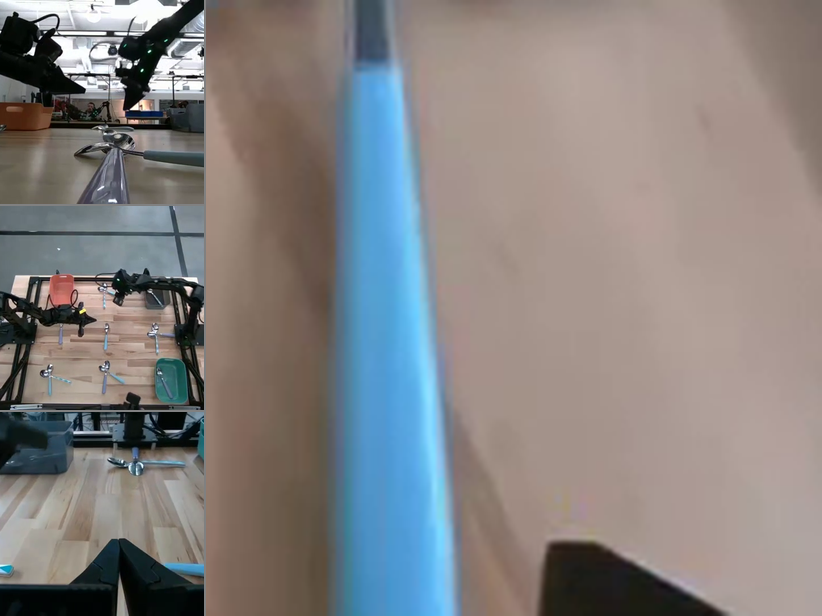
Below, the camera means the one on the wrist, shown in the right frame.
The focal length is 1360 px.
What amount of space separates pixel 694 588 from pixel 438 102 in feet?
0.24

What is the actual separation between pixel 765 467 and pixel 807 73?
0.06 metres

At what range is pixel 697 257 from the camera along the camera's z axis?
0.19 metres

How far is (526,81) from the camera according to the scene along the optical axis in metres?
0.19

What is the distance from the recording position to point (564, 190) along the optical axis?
0.617ft

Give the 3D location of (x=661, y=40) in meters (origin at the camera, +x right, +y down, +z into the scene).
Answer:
(0.019, -0.036, 0.196)

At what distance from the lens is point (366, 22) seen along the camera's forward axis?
0.583 ft

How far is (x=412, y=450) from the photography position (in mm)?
167

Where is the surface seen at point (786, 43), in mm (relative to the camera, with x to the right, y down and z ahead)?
(36, -36, 202)

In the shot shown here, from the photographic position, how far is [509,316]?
0.18 meters

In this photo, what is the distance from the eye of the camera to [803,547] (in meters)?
0.19

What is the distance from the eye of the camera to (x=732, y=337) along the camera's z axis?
19.2cm

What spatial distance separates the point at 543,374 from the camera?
0.18m

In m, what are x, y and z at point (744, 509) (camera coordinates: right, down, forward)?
(0.029, 0.027, 0.188)

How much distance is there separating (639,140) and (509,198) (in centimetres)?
2.0

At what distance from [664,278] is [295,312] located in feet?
0.17
